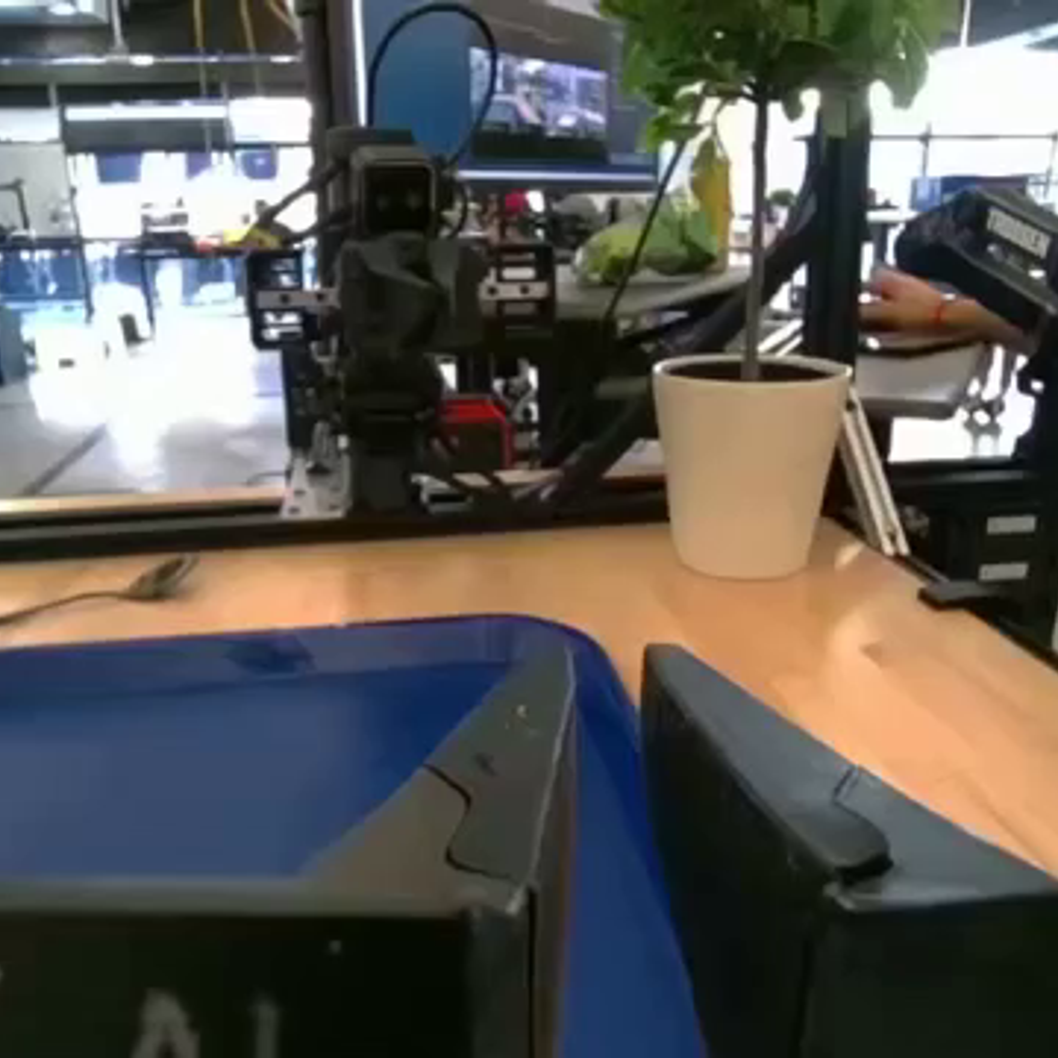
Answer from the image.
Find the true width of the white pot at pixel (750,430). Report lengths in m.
0.106 meters or so.
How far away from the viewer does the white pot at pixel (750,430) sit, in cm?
60.3 centimeters or so.
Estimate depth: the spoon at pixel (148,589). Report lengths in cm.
Estimated at 64.3 centimeters.
